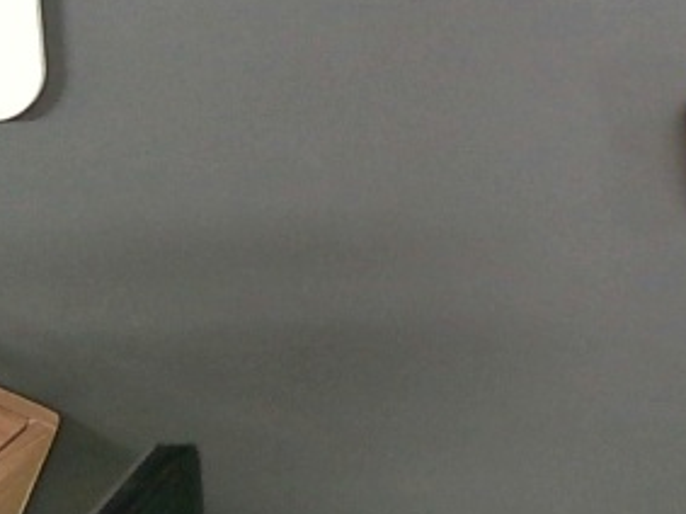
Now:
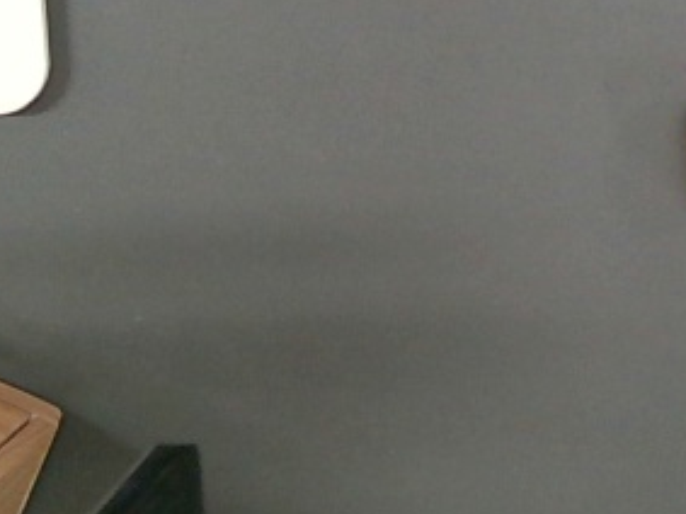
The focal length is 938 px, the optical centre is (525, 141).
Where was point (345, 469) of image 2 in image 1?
[342, 472]
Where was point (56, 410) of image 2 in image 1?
[54, 415]
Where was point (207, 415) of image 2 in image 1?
[204, 419]
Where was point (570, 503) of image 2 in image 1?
[568, 504]
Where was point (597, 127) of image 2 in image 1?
[591, 129]
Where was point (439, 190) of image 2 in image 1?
[435, 193]
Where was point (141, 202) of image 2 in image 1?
[138, 207]
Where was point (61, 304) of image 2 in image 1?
[59, 309]
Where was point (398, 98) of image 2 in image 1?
[393, 101]
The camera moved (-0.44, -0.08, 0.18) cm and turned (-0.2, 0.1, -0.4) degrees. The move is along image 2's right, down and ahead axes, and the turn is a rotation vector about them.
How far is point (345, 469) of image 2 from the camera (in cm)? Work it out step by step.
Same point in image 1: (342, 472)
Lens distortion: small
Corrected for the turn = (342, 472) rotated by (0.2, -0.1, 0.4) degrees = (338, 467)
Shift in x = 338 − 345 = -7 px, too small to triangulate
Depth ≈ 62.9 cm
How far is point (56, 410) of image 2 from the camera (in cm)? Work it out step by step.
Same point in image 1: (54, 415)
Lens distortion: small
Corrected for the turn = (54, 415) rotated by (0.2, -0.1, 0.4) degrees = (51, 408)
Shift in x = 51 − 56 = -5 px, too small to triangulate
Depth ≈ 61.7 cm
